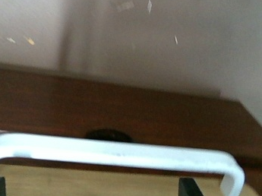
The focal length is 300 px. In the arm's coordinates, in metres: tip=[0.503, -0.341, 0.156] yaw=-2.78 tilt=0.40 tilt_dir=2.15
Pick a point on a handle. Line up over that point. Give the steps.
Handle: pixel (109, 154)
Going straight down, the gripper lands at: (85, 61)
Error right in the image ≈ 0.012 m
Error up in the image ≈ 0.012 m (as if seen from straight overhead; perspective puts the point's pixel below the landing spot)
Image right, in the arm's axes = (cos(yaw), sin(yaw)) = (cos(-2.78), sin(-2.78)) = (-0.935, -0.354)
Image up, in the arm's axes = (-sin(yaw), cos(yaw)) = (0.354, -0.935)
Move = error right × image right + error up × image up = 0.012 × (-0.935, -0.354) + 0.012 × (0.354, -0.935) = (-0.007, -0.015) m
Target = tip + move = (0.503, -0.341) + (-0.007, -0.015) = (0.496, -0.356) m
Distance to move = √((-0.007)² + (-0.015)²) = 0.017 m
Lined up already (within 0.02 m)? 0.017 < 0.02, so yes
